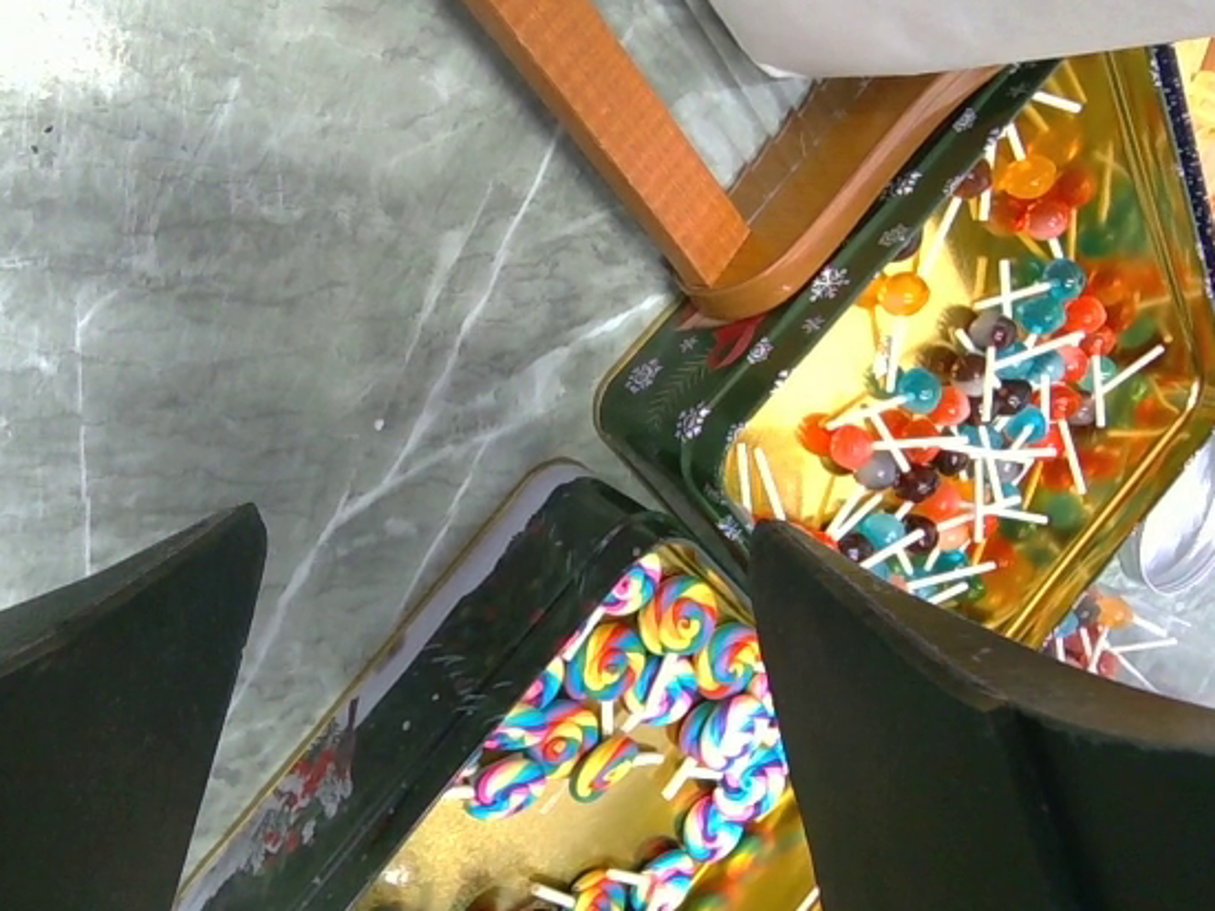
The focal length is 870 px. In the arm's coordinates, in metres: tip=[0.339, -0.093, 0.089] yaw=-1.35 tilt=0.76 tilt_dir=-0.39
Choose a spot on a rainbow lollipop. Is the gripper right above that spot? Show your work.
Rainbow lollipop: pixel (680, 618)
Where the gripper would land: (368, 427)
Error right in the picture ≈ 0.091 m
Error up in the picture ≈ -0.069 m
Picture right, in the arm's axes = (cos(yaw), sin(yaw)) = (cos(-1.35), sin(-1.35)) = (0.219, -0.976)
Picture up, in the arm's axes = (-sin(yaw), cos(yaw)) = (0.976, 0.219)
Move = error right × picture right + error up × picture up = 0.091 × (0.219, -0.976) + (-0.069) × (0.976, 0.219) = (-0.047, -0.104) m
Goal = tip + move = (0.339, -0.093) + (-0.047, -0.104) = (0.292, -0.197) m
Distance to move = √((-0.047)² + (-0.104)²) = 0.114 m
Lined up (within 0.02 m)? 0.114 ≥ 0.02, so no
